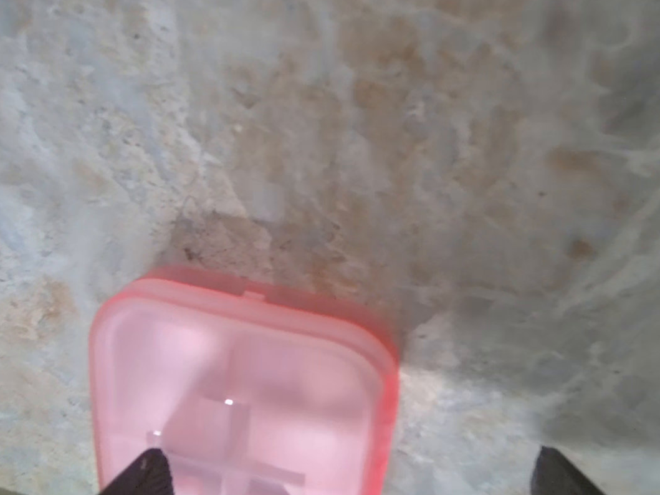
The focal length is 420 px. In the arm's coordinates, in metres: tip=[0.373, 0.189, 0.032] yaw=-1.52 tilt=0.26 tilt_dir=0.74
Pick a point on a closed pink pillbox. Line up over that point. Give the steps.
Closed pink pillbox: pixel (243, 402)
Where the gripper would land: (348, 453)
Gap right in the image ~ -0.026 m
Gap up in the image ~ 0.009 m
Image right, in the arm's axes = (cos(yaw), sin(yaw)) = (cos(-1.52), sin(-1.52)) = (0.051, -0.999)
Image up, in the arm's axes = (-sin(yaw), cos(yaw)) = (0.999, 0.051)
Move = gap right * image right + gap up * image up = -0.026 * (0.051, -0.999) + 0.009 * (0.999, 0.051) = (0.008, 0.026) m
New position = tip + move = (0.373, 0.189) + (0.008, 0.026) = (0.381, 0.215) m
Distance to move = sqrt(0.008**2 + 0.026**2) = 0.027 m
Lined up to begin with (within 0.02 m)? 0.027 >= 0.02, so no
